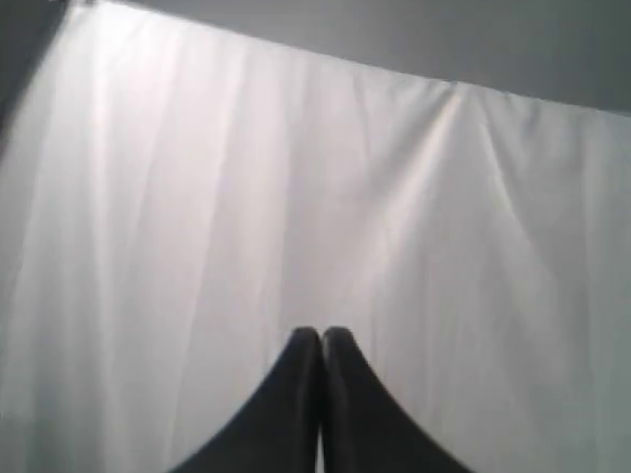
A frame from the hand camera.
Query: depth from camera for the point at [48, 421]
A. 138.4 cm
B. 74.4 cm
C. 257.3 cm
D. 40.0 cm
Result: B.
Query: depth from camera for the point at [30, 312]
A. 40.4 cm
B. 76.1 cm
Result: B.
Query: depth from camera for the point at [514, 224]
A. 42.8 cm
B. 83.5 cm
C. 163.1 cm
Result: B.
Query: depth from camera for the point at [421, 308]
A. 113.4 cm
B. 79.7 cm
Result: B.
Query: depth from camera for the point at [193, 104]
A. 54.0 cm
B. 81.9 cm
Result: B.
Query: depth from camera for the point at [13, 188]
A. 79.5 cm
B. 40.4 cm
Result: A.
